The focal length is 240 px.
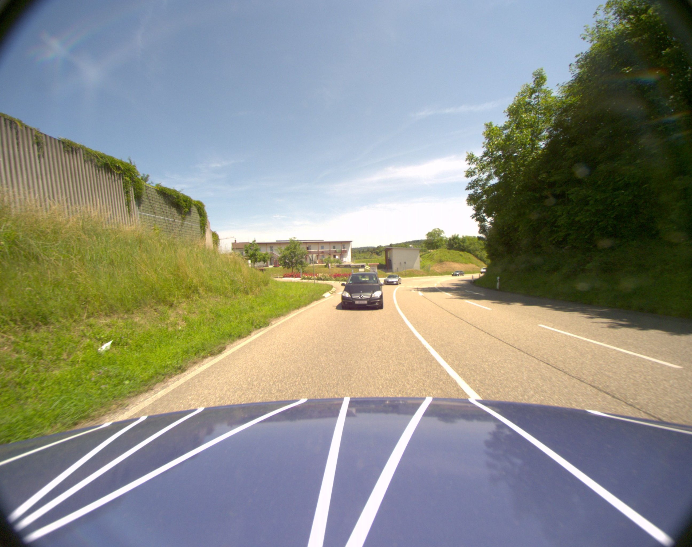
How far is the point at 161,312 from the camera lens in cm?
656

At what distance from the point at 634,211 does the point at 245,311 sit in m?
18.0

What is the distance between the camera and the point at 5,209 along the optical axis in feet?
20.4

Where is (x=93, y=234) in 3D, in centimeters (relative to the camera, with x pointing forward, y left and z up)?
(731, 762, 124)

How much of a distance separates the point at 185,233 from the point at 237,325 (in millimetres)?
10948

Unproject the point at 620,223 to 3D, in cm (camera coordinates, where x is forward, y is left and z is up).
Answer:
(1207, -1359, 261)

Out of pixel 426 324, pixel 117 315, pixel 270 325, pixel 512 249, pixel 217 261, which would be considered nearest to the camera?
pixel 117 315

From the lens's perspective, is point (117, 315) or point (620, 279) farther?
point (620, 279)

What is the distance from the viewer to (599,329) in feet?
25.1

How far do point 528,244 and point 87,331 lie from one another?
23196 millimetres

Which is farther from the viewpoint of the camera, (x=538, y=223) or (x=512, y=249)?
(x=512, y=249)

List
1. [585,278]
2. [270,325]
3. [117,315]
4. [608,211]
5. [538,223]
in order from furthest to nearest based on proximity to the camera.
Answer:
[538,223] → [585,278] → [608,211] → [270,325] → [117,315]

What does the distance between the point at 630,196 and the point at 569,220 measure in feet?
12.1

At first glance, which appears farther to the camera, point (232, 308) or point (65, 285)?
point (232, 308)

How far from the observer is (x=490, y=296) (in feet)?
64.2

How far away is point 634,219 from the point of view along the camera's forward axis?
1158 centimetres

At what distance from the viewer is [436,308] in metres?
12.3

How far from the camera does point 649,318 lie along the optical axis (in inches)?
335

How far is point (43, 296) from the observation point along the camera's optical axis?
4.48 meters

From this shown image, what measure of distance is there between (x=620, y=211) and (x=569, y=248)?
3.85m

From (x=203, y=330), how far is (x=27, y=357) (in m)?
3.23

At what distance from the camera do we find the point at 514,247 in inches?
1010

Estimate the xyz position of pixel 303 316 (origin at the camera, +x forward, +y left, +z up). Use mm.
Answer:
(9492, 1725, -1569)
